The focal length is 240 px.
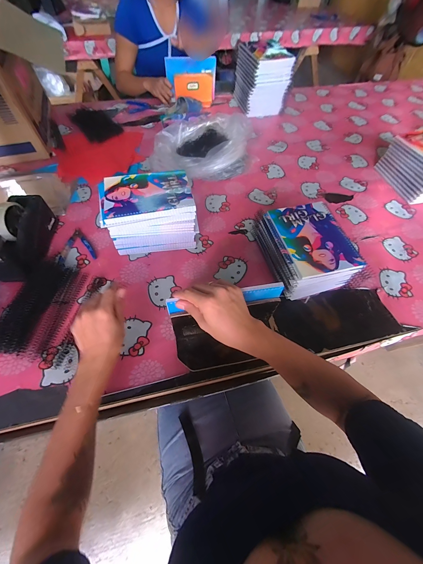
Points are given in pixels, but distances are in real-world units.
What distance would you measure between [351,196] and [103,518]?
1.576m

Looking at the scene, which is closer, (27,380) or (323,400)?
(323,400)

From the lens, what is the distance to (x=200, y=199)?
736mm

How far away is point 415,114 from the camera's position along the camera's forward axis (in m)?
1.102

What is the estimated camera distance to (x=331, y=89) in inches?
46.56

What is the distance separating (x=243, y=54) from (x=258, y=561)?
1371 millimetres

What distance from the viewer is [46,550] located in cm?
26.4

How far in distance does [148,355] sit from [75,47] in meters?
2.152

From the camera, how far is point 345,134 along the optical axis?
99.1 centimetres

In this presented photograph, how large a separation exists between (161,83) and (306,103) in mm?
676

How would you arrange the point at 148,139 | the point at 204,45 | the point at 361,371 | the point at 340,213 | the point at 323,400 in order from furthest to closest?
the point at 361,371 > the point at 204,45 > the point at 148,139 > the point at 340,213 > the point at 323,400

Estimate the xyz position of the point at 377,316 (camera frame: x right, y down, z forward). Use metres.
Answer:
(0.384, 0.080, 0.547)

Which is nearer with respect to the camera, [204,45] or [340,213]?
[340,213]

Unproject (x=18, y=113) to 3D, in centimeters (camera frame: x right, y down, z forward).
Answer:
(-57.2, -50.1, 70.3)

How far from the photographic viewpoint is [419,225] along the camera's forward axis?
0.717m

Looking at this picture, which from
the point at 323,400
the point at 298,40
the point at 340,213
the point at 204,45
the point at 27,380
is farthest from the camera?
the point at 298,40

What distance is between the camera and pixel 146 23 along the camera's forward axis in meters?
1.007

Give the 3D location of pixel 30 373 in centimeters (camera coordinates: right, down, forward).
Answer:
(-35.2, 17.7, 46.2)

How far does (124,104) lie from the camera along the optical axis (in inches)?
41.75

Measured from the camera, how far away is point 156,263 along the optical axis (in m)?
0.605

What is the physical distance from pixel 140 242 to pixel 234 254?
244 mm

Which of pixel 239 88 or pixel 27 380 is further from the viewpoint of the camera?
pixel 239 88

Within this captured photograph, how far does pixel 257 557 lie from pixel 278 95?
4.243 ft
